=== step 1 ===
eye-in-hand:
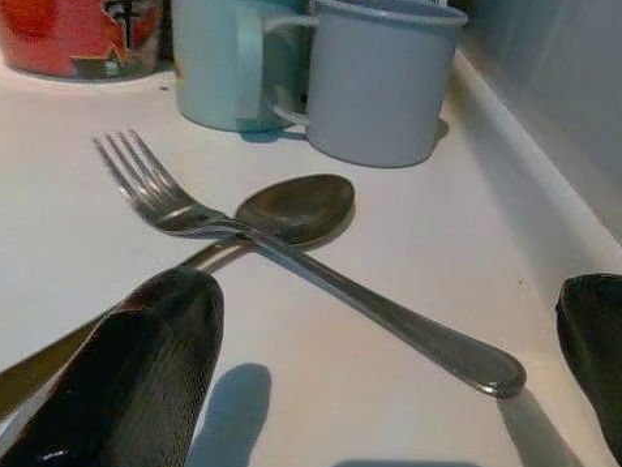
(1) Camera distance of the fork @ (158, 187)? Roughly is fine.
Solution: 9 in.
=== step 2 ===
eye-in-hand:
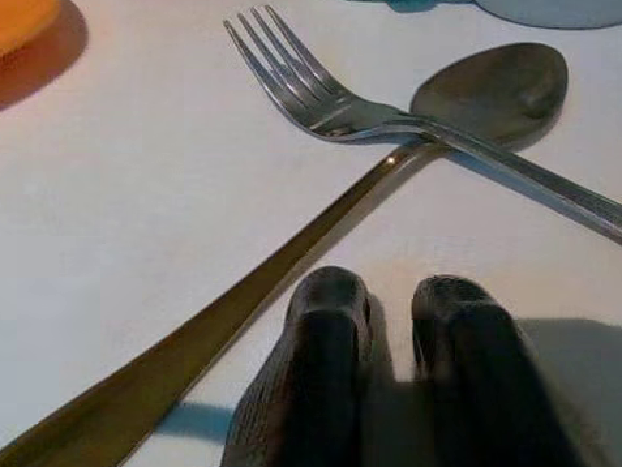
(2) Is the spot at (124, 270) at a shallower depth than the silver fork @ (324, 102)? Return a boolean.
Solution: True
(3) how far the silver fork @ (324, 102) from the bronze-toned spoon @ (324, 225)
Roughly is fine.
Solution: 2 in.
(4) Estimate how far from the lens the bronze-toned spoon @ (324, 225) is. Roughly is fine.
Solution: 5 in.
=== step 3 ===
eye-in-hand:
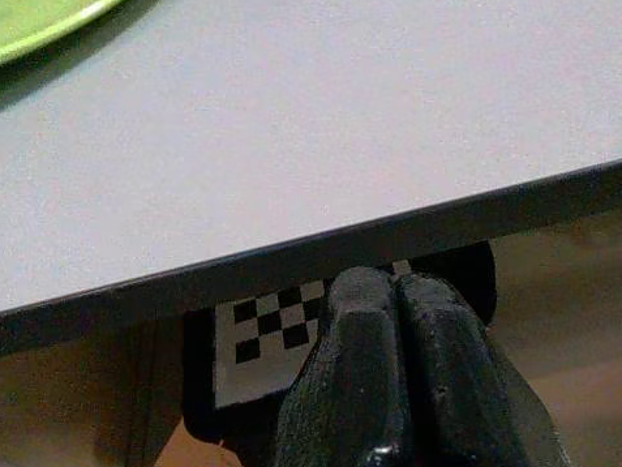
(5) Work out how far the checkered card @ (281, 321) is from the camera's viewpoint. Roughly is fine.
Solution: 26 in.
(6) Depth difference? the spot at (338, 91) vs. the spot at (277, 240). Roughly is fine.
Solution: 1 in.
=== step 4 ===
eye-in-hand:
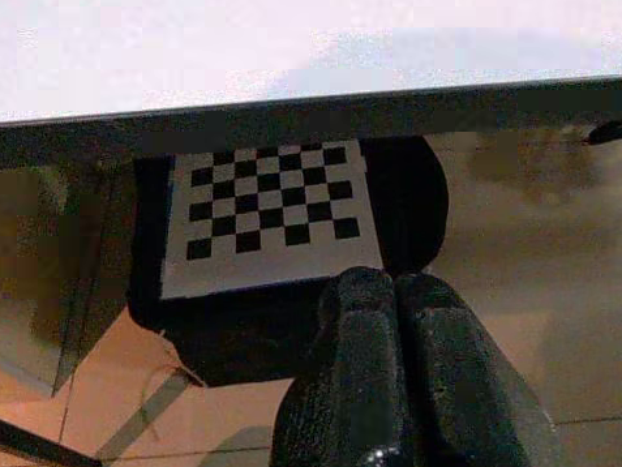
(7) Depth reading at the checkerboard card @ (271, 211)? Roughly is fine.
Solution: 27 in.
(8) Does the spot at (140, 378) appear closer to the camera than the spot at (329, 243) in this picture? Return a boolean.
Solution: False
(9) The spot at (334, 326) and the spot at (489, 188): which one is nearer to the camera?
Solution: The spot at (334, 326).
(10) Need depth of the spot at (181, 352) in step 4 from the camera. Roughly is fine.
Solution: 27 in.
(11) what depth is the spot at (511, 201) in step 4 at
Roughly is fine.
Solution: 37 in.
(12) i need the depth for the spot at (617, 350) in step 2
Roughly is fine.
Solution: 4 in.
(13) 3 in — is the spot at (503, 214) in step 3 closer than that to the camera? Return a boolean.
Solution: False
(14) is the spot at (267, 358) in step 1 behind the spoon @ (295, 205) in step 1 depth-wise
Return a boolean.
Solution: False
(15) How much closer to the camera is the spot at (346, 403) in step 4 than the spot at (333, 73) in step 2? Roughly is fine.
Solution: 5 in.
